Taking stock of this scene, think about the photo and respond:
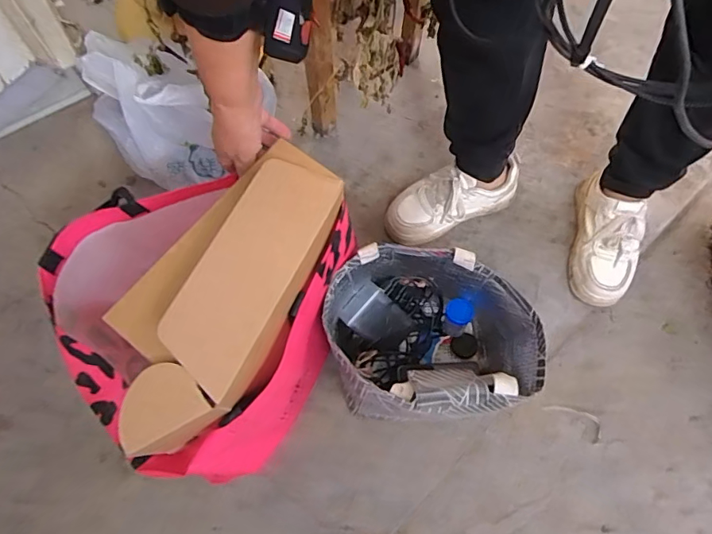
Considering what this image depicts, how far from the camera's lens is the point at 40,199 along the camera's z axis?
91.5 centimetres

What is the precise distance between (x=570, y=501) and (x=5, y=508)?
34.42 inches

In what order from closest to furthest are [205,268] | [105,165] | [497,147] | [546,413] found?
[205,268]
[497,147]
[546,413]
[105,165]

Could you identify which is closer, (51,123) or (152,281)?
(152,281)

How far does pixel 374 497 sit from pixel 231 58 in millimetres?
638

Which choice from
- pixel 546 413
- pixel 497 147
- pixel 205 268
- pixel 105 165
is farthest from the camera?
pixel 105 165

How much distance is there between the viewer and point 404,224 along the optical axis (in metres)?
0.839

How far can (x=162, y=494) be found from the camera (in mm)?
738

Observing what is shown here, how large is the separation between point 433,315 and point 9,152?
0.912 meters

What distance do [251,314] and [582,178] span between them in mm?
753

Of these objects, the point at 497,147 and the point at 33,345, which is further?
the point at 33,345

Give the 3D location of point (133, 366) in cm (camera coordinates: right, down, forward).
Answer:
(-33.8, 15.1, 71.8)

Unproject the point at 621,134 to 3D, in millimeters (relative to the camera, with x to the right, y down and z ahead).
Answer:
(406, -202, 741)

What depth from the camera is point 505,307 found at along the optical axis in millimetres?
615

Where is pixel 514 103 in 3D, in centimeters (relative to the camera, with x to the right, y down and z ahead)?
(21.7, -22.3, 66.0)

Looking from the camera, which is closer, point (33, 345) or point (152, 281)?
point (152, 281)

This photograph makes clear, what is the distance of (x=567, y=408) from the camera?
2.626 ft

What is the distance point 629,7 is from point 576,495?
3.686ft

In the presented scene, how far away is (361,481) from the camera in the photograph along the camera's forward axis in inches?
29.30

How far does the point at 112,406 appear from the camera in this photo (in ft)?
1.832

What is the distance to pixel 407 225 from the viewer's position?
838 millimetres

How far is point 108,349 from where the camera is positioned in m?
0.678

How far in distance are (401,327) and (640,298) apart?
0.438 metres
